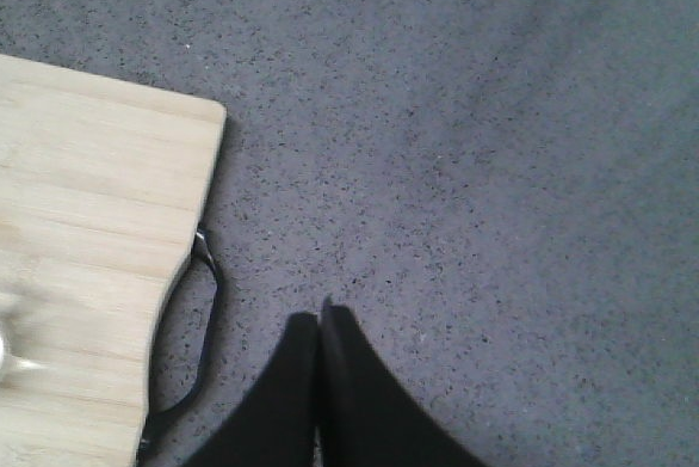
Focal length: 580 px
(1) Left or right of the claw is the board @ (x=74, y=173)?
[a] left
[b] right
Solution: [a]
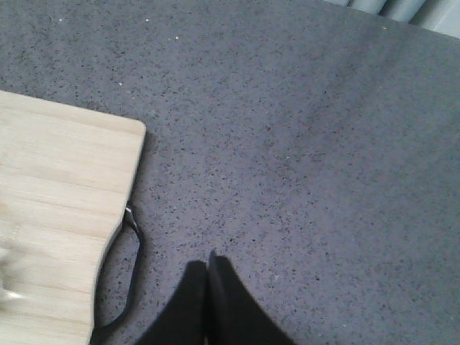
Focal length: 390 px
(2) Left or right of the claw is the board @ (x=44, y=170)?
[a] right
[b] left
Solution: [b]
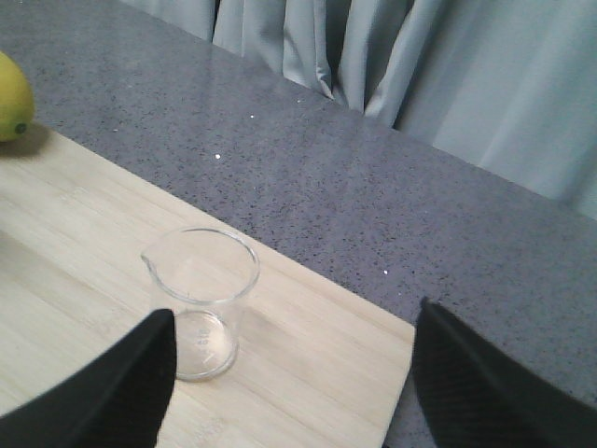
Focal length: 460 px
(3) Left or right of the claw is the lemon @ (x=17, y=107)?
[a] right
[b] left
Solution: [b]
